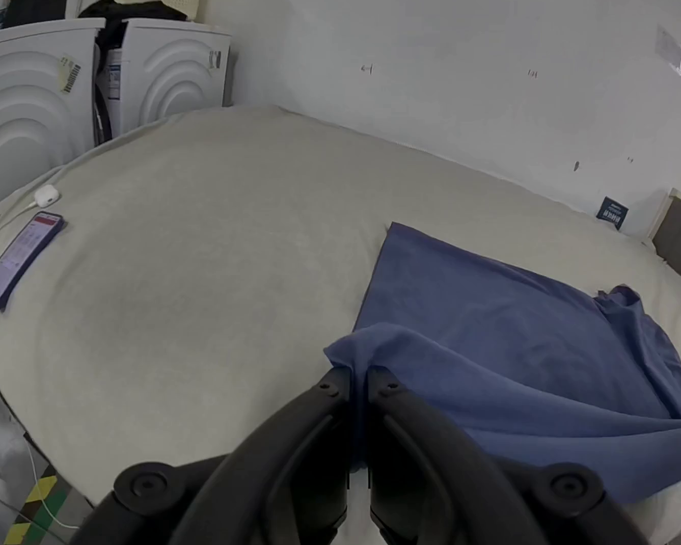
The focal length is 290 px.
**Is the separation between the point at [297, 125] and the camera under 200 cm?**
yep

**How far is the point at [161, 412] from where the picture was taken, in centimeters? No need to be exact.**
18 cm

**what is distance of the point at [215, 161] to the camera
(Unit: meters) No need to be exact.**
0.51 m

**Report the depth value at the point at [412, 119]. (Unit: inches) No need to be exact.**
41 in

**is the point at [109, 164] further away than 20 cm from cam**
yep

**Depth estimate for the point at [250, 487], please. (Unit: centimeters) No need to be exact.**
5 cm

